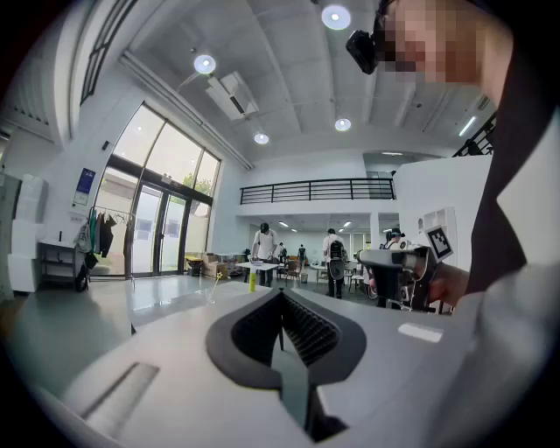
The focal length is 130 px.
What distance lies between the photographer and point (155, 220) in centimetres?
269.9

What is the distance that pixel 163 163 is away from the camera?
2.753m

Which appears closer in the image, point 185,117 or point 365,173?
point 185,117

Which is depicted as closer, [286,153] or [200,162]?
[200,162]

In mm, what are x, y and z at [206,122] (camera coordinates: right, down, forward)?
(-2245, -3143, 3165)

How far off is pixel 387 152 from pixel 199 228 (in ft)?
24.857

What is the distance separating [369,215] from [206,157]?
6347mm

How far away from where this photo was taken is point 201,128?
11.014 feet

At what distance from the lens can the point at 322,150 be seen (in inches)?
187.73

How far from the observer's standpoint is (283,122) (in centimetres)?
461.2

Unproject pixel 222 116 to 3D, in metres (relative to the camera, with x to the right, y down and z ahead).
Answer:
(-2.143, -4.082, 3.989)

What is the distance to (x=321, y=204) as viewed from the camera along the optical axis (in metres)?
4.469

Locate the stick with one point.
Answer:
[213,286]

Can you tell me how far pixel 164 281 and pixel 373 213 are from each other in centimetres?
633.1

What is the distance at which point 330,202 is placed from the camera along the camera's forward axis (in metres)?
4.382

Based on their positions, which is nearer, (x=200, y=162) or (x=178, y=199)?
(x=178, y=199)

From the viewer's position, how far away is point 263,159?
561.5 cm

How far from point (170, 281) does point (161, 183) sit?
256.6 centimetres
